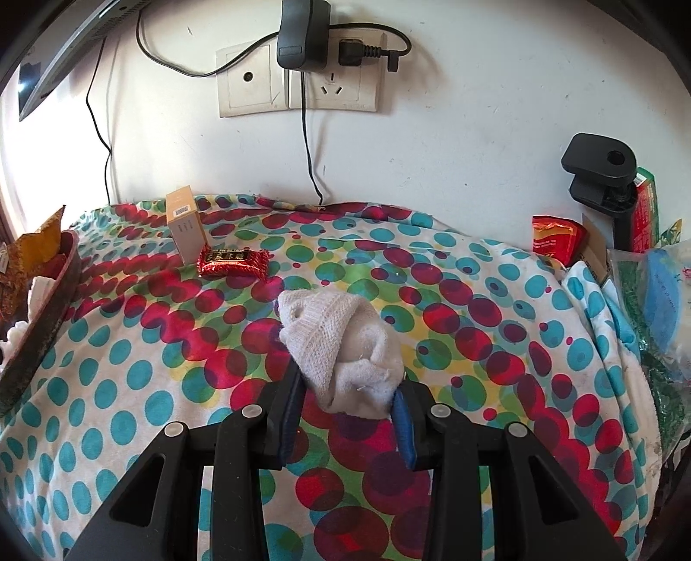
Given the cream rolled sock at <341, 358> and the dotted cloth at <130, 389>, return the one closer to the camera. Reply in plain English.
Of the cream rolled sock at <341, 358> and the dotted cloth at <130, 389>, the lower depth value goes to the cream rolled sock.

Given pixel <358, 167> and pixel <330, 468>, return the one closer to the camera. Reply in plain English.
Of pixel <358, 167> and pixel <330, 468>, the lower depth value goes to pixel <330, 468>.

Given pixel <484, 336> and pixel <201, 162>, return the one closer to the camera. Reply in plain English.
Of pixel <484, 336> and pixel <201, 162>, the lower depth value goes to pixel <484, 336>.

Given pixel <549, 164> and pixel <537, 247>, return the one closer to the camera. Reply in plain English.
Of pixel <549, 164> and pixel <537, 247>, the lower depth value goes to pixel <549, 164>.

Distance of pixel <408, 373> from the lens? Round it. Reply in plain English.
The camera is separated from pixel <408, 373> by 6 inches.

